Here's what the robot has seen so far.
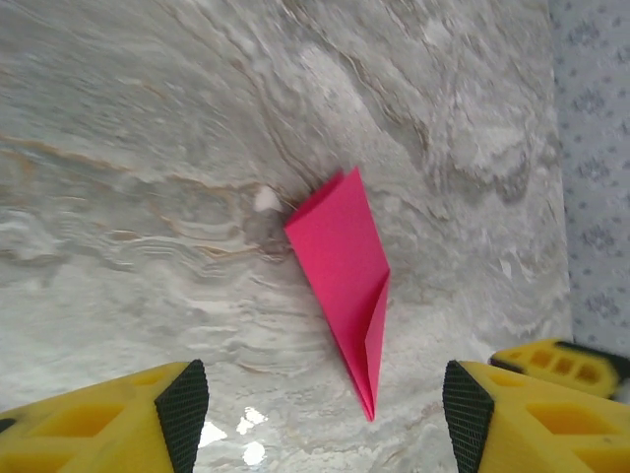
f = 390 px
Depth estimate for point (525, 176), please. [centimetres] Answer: 54.4 centimeters
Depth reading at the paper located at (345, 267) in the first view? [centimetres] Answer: 30.0 centimeters
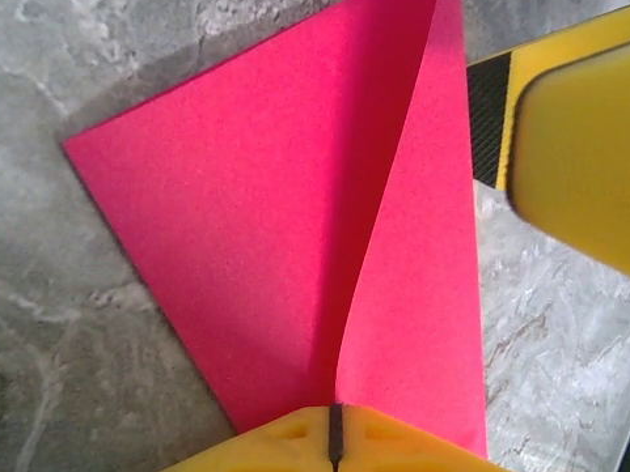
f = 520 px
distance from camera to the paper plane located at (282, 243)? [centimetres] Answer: 8.2 centimeters
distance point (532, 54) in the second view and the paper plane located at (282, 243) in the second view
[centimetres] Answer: 7.0 centimeters
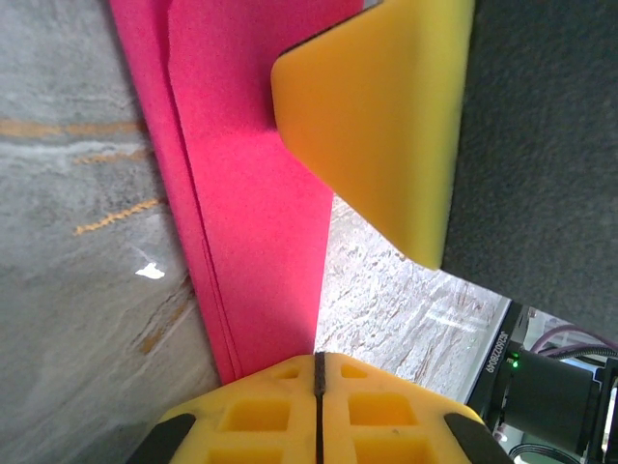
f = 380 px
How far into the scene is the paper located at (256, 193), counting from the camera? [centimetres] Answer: 7.2 centimeters
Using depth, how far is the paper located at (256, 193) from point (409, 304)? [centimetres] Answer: 9.7 centimeters
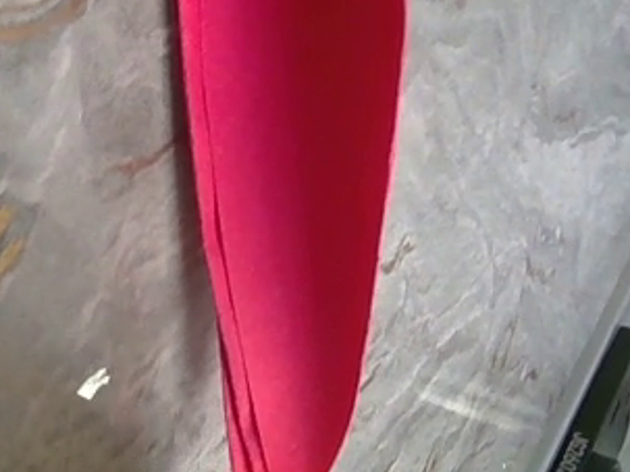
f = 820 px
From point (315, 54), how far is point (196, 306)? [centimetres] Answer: 3.1 centimeters
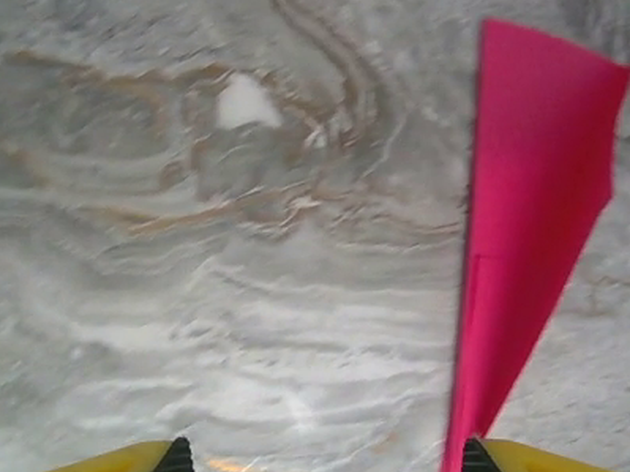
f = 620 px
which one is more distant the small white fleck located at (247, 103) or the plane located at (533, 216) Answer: the plane
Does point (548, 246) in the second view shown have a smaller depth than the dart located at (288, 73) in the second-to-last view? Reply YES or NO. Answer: NO
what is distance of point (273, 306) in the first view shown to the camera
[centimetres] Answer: 26.5 centimeters
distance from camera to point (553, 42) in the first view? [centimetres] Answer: 65.1 centimeters
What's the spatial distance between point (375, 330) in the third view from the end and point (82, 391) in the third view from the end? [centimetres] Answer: 9.2 centimeters
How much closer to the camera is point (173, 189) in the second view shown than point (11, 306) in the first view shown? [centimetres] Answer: 10.5 centimeters
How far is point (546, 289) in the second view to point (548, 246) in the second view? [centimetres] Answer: 1.8 centimeters
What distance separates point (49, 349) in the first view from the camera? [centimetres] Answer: 18.3 centimeters
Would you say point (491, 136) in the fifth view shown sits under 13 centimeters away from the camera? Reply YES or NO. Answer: NO
